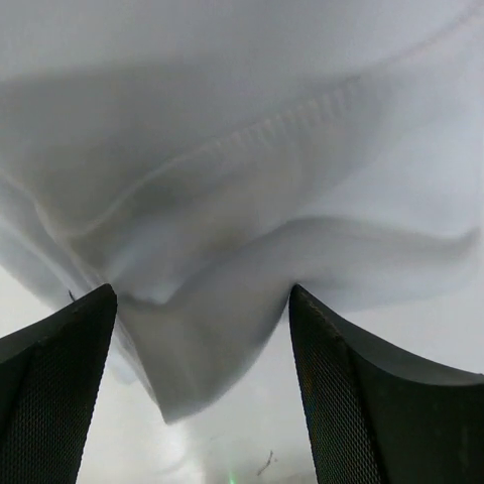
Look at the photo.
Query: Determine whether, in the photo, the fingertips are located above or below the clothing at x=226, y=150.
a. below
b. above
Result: a
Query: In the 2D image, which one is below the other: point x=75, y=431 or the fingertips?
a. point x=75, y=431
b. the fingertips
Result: a
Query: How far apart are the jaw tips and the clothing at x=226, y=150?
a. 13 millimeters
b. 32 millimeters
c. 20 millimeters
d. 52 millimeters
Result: d
